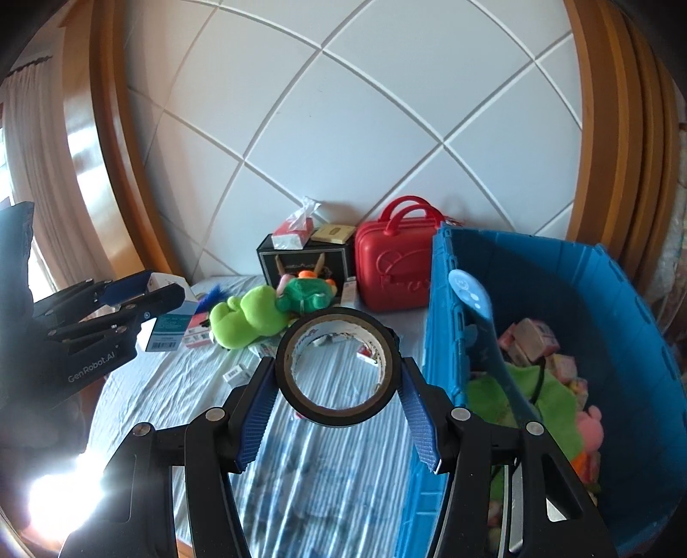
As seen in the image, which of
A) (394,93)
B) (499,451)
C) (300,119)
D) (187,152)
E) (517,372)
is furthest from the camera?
(187,152)

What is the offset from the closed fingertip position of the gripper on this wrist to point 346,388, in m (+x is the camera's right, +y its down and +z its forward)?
(0.017, 0.173, 0.428)

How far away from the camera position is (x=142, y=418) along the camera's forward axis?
19.79 inches

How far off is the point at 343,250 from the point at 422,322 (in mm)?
288

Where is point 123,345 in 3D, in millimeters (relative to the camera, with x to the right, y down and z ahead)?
(-117, 29, 107)

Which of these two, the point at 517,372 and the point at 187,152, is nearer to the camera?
the point at 517,372

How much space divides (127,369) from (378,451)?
2.625 ft

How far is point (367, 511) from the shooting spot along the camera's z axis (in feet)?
1.106

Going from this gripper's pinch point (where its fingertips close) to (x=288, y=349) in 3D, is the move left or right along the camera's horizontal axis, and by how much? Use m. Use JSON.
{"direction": "left", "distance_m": 0.023}

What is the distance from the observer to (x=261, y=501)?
360 mm

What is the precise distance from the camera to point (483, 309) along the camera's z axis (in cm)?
26.3

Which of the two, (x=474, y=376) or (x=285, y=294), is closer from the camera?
(x=474, y=376)

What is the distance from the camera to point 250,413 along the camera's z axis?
0.252 ft

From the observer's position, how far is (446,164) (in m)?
0.620

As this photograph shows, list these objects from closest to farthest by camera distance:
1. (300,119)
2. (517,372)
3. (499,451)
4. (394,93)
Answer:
1. (499,451)
2. (517,372)
3. (394,93)
4. (300,119)

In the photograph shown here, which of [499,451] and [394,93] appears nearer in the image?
[499,451]

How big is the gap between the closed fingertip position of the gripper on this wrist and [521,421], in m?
0.296

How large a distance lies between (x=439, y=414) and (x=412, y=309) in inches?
26.56

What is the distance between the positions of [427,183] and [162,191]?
0.961 meters

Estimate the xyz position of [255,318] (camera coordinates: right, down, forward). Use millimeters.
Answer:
(-195, 61, 603)

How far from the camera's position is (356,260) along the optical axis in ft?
2.305

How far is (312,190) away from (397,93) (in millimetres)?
381

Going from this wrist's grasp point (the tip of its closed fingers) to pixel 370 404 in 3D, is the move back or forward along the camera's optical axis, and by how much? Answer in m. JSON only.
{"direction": "back", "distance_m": 0.027}

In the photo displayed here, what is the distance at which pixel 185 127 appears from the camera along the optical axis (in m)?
0.655

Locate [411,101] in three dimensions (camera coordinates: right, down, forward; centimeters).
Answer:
(18.8, -49.2, 53.4)

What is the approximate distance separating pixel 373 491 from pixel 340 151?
79.8cm

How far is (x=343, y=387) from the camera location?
1.839ft
